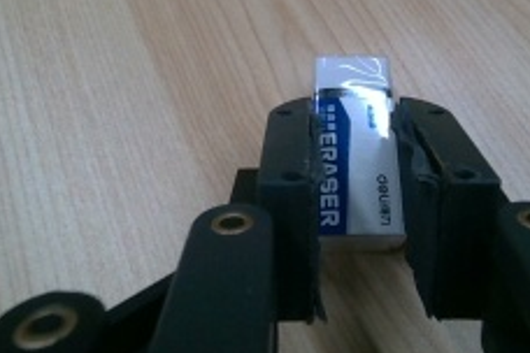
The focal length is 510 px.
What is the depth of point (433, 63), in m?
0.13
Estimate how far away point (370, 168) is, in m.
0.09
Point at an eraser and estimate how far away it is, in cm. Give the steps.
Location: (359, 163)
Edges: (356, 58), (363, 250)
Span in pixels = √((363 − 356)² + (250 − 58)²) = 192 px
Actual span ≈ 3.6 cm
Depth = focal length × actual span ÷ span in pixels = 510 × 3.6 ÷ 192 = 9.6 cm
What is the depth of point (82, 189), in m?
0.11
